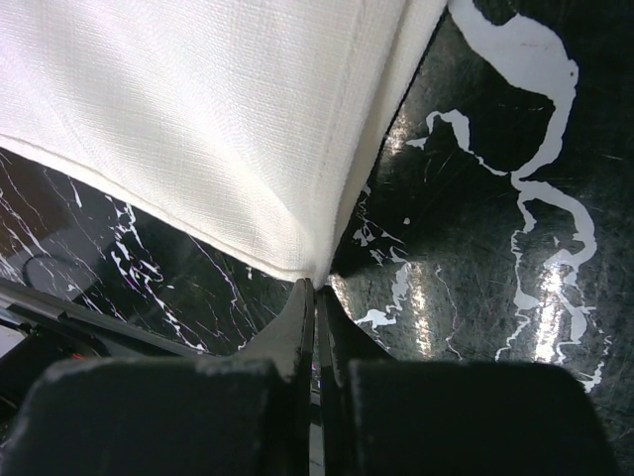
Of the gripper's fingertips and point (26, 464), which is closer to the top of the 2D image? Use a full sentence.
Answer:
The gripper's fingertips are nearer the top of the 2D image than point (26, 464).
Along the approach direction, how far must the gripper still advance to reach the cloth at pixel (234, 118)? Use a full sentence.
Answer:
In the gripper's forward direction, the gap from the tips to the cloth measures 2.3 cm.
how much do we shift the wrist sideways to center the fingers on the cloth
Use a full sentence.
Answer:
The arm's lateral step to align the jaws with the cloth is 2.4 cm to the left.
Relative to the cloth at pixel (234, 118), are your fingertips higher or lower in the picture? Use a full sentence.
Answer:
In the picture, the fingertips appear lower than the cloth at pixel (234, 118).
